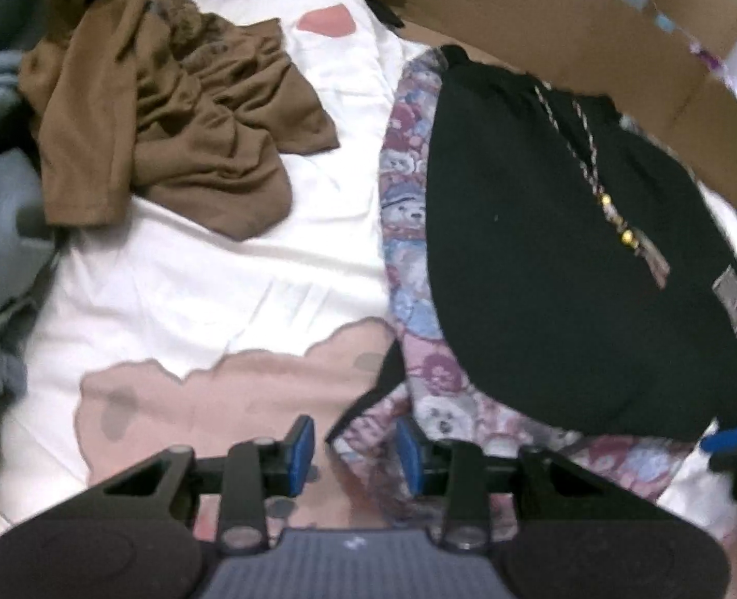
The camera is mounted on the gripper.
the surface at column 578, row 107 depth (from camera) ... 0.399 meters
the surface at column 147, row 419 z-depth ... 0.182 meters
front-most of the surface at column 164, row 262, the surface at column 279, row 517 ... the surface at column 279, row 517
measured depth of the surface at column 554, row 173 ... 0.343 meters
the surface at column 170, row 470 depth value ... 0.075 meters
